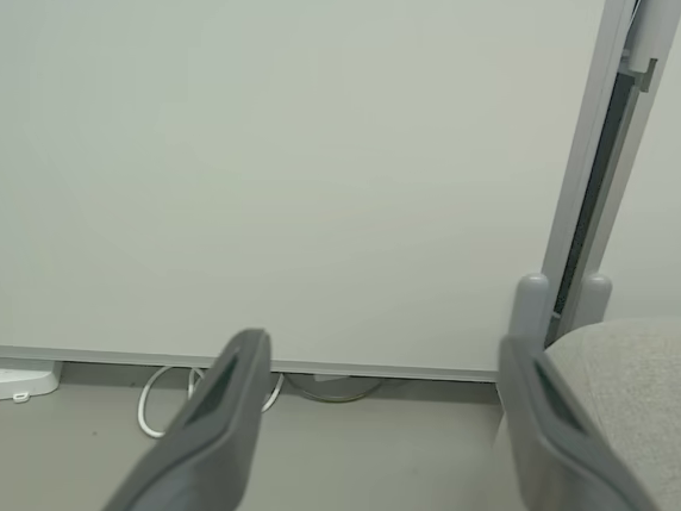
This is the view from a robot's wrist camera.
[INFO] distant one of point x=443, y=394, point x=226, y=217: point x=443, y=394
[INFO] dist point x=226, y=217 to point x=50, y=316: 11.6 inches
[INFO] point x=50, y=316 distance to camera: 31.5 inches
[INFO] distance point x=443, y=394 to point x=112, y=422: 18.8 inches
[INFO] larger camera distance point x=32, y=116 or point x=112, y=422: point x=112, y=422
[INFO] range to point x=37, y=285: 30.6 inches
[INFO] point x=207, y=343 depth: 31.5 inches
